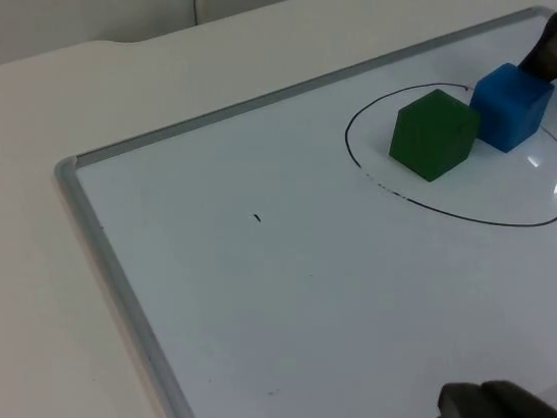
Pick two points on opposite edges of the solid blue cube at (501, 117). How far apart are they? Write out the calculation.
Physical size ~ 6.7 cm
Edges: (489, 143), (524, 73)
Apparent size = sqrt((524 - 489)**2 + (143 - 73)**2) = 78 px
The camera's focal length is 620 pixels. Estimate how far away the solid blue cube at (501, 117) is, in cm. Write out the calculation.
Distance from the camera = focal length * physical size / apparent size = 620 * 6.7 / 78 = 53.3 cm
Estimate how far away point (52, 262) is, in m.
0.501
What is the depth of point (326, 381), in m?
0.425
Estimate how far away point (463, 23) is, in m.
0.723
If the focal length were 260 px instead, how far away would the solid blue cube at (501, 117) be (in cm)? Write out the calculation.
Distance from the camera = focal length * physical size / apparent size = 260 * 6.7 / 78 = 22.3 cm
